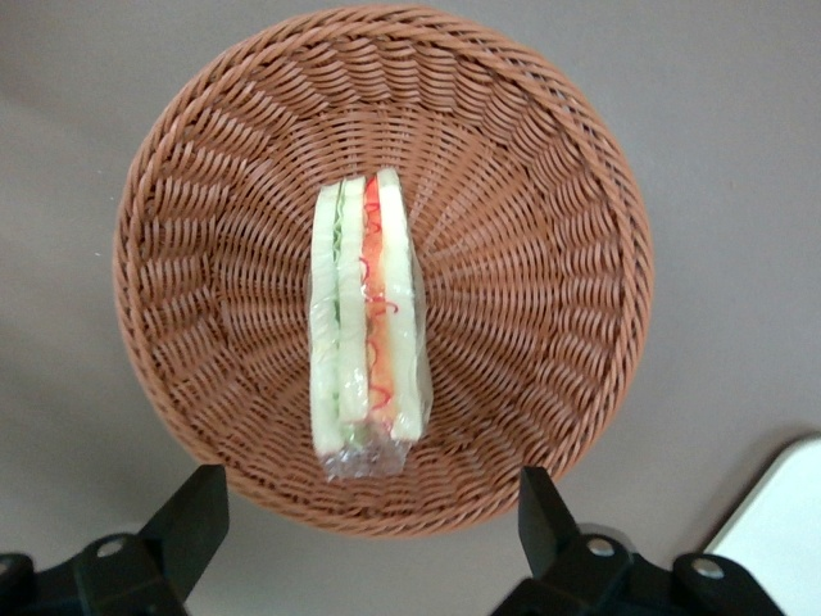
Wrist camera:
gripper-frame offset to the sandwich @ x=366, y=334?

9 millimetres to the left, then 33 millimetres up, then 69 millimetres forward

